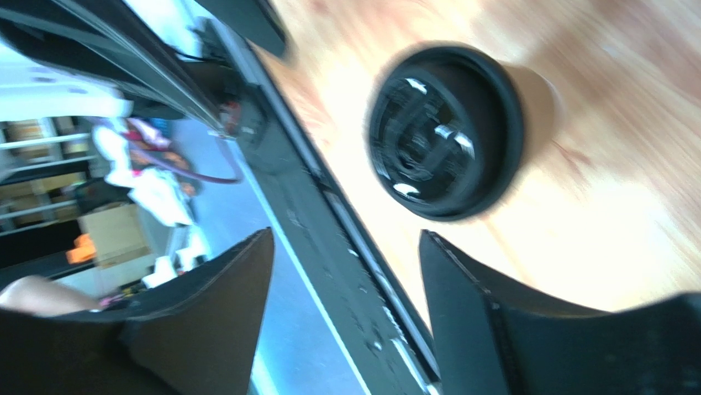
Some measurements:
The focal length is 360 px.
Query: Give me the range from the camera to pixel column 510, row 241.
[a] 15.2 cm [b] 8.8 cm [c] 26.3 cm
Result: [c]
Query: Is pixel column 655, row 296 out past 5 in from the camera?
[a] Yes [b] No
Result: [a]
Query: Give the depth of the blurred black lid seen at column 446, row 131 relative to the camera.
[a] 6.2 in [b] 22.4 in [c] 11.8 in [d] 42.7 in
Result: [a]
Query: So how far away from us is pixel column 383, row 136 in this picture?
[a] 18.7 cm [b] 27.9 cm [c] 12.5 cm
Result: [a]
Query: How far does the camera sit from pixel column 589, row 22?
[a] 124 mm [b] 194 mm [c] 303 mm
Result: [b]
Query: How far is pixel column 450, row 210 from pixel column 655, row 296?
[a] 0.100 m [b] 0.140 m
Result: [b]
